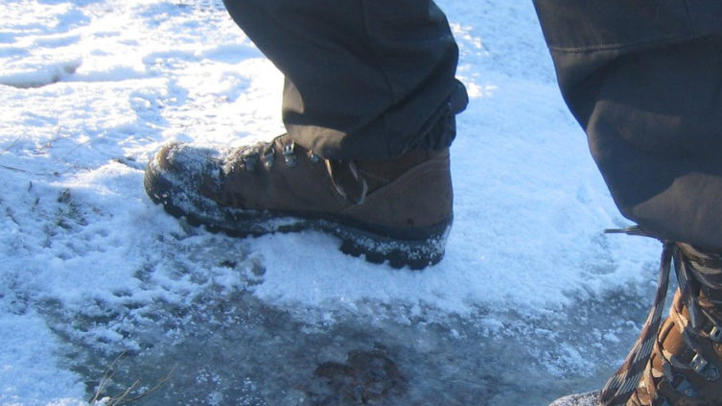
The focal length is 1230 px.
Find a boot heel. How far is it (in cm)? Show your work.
Location: (394, 248)
Opposite edges: (340, 243), (444, 250)
Apparent span = √((444 − 340)² + (250 − 243)²) = 104 px
Actual span ≈ 9.5 cm
Distance = focal length × actual span / apparent span = 1230 × 9.5 / 104 = 112.4 cm
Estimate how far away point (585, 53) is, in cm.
81.4
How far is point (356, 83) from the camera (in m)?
1.016
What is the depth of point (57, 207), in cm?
109.3
